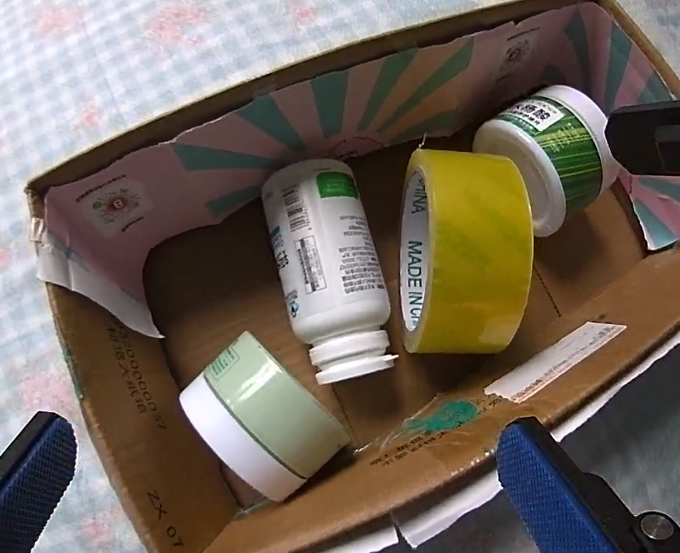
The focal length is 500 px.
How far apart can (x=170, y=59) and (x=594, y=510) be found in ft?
1.111

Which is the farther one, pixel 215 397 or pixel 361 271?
pixel 361 271

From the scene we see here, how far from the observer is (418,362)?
0.869ft

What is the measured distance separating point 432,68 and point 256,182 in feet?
0.356

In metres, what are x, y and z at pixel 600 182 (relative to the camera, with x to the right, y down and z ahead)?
(0.139, -0.049, 0.238)

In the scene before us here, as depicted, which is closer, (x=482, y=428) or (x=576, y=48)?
(x=482, y=428)

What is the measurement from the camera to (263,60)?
0.307 meters

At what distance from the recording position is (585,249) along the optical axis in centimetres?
28.6

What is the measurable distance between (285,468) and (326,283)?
0.084m

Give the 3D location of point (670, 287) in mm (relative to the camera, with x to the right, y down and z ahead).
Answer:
(165, 6, 210)

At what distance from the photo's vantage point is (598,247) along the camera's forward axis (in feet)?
0.941

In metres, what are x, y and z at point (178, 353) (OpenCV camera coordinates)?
(-0.086, 0.042, 0.258)

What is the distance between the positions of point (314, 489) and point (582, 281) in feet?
0.646

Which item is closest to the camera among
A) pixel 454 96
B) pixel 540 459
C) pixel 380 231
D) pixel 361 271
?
pixel 540 459

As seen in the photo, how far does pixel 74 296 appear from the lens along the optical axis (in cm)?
18.2

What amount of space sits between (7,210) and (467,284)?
28.2cm

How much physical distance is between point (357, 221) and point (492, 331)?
0.083 metres

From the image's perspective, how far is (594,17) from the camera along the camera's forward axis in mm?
235

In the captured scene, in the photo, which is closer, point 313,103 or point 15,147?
point 313,103

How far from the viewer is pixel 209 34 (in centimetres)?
31.1

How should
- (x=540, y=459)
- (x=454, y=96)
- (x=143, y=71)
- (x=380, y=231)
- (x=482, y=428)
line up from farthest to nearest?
(x=143, y=71) → (x=380, y=231) → (x=454, y=96) → (x=482, y=428) → (x=540, y=459)

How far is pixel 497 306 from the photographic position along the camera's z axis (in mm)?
196

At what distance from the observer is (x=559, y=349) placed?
218mm
